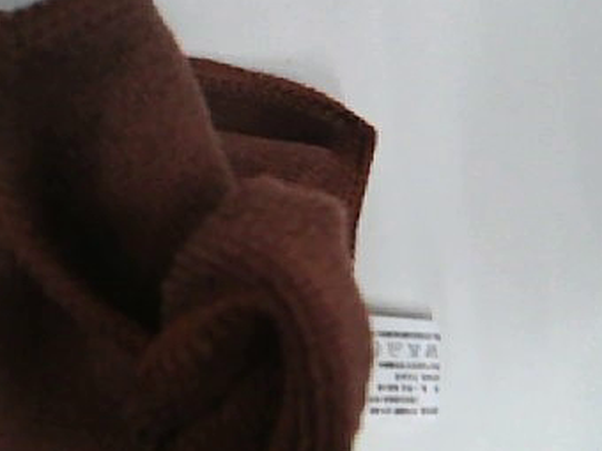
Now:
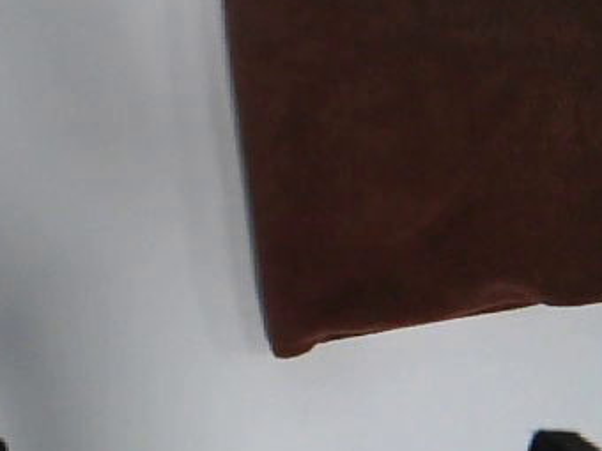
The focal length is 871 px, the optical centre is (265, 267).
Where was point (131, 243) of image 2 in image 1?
out of view
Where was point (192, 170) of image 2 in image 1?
out of view
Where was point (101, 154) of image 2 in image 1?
out of view
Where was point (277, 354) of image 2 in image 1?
out of view
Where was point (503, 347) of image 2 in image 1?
out of view
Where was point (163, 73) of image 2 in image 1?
out of view
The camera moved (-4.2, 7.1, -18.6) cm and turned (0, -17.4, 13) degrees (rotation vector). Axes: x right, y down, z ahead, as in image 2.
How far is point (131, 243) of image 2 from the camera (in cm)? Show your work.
In image 1: out of view, so can't triangulate
Depth by eye ~ 33.7 cm
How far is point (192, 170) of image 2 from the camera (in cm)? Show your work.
In image 1: out of view, so can't triangulate
Depth by eye ~ 34.2 cm
